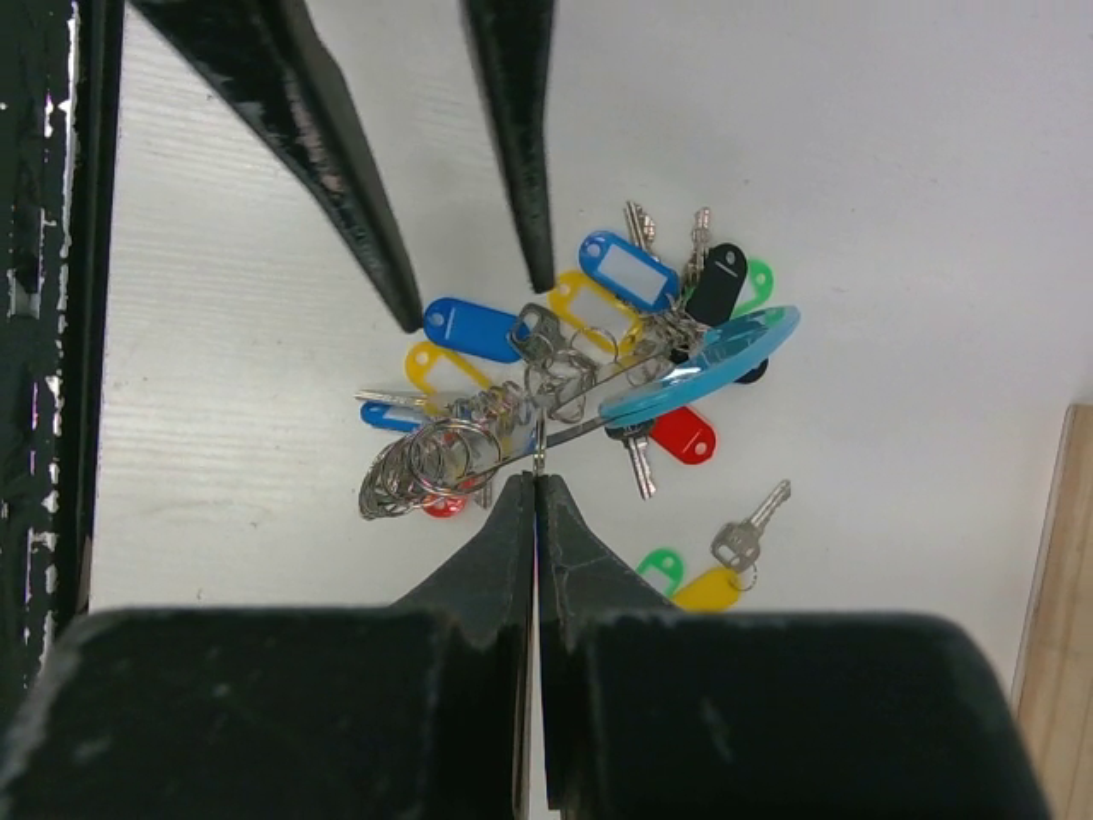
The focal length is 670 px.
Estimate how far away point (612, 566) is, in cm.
9.3
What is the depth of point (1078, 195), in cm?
34.1
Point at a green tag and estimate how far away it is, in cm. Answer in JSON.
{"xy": [661, 566], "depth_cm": 32.8}
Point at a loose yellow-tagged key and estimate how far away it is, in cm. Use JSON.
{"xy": [731, 573], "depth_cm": 33.4}
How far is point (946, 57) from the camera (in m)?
0.32
